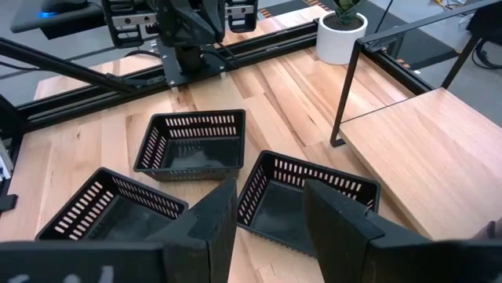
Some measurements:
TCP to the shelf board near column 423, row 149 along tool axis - 21.9 centimetres
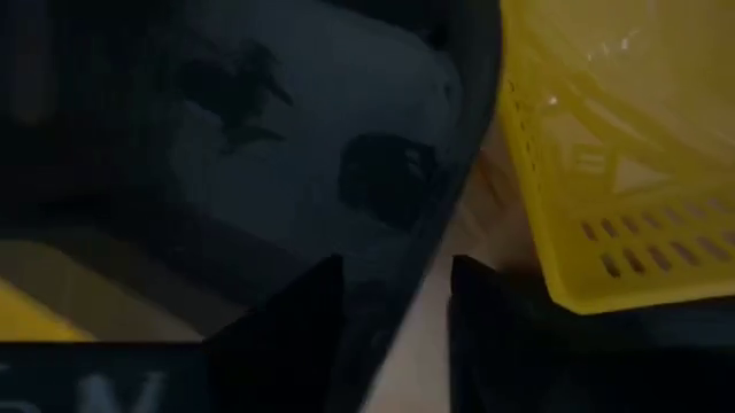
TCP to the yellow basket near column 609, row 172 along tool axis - 7.4 centimetres
